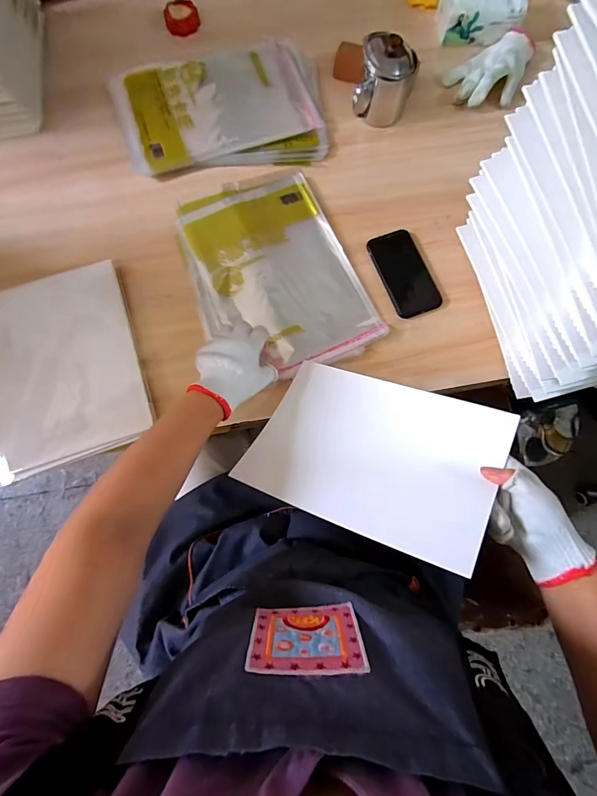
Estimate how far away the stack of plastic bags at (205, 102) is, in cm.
67.5
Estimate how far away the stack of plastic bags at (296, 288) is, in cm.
61.4
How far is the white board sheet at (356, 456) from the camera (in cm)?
48.2
